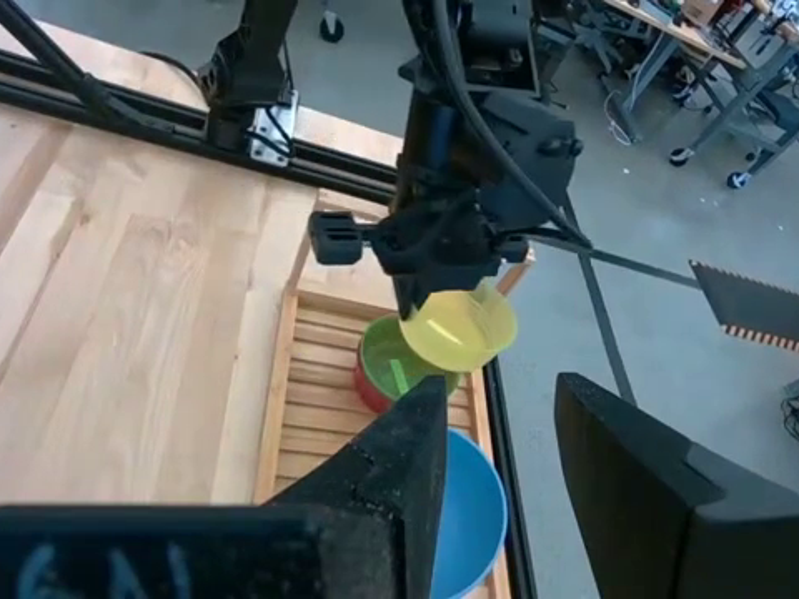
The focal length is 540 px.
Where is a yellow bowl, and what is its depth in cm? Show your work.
Position in the image: (461, 330)
Edge pixels: (422, 357), (501, 296)
Size in the image = sqrt((501 - 422)^2 + (357 - 296)^2) = 100 px
True size ≈ 10.0 cm
Depth = focal length * true size / size in the image = 540 * 10.0 / 100 = 54.0 cm
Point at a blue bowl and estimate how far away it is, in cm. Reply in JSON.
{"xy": [471, 529], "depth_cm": 44.2}
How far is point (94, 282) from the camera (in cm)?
55.9
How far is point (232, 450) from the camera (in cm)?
51.9
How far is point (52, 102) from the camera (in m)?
0.656
